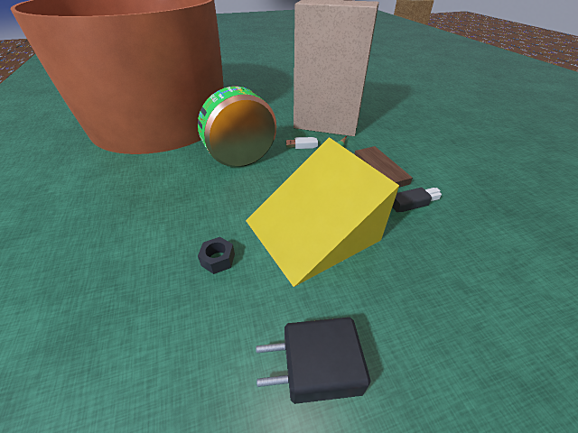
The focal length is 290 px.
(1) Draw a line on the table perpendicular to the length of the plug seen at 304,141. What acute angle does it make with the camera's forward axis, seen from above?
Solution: 4 deg
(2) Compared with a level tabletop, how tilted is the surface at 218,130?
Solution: 90 deg
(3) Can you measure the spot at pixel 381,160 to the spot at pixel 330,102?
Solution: 10.8 cm
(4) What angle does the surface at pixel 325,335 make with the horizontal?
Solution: 0 deg
